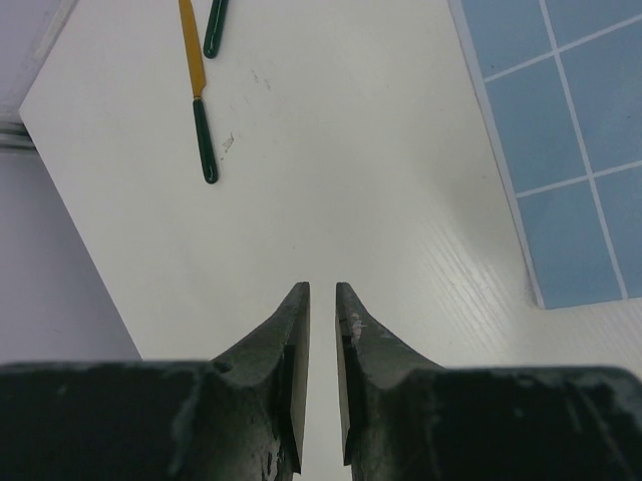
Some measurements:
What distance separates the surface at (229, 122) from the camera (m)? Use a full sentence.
Measured from the camera, the surface at (229, 122) is 0.371 meters away.
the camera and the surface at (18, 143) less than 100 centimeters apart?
yes
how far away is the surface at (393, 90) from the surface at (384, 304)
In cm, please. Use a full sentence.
The 3D distance between the surface at (384, 304) and the surface at (393, 90) comes to 16.8 centimeters.
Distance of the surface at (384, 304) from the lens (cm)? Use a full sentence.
The depth of the surface at (384, 304) is 32.1 centimeters.
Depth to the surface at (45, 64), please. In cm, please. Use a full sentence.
Seen from the camera, the surface at (45, 64) lies at a depth of 49.2 centimeters.
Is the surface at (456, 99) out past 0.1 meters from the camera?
yes
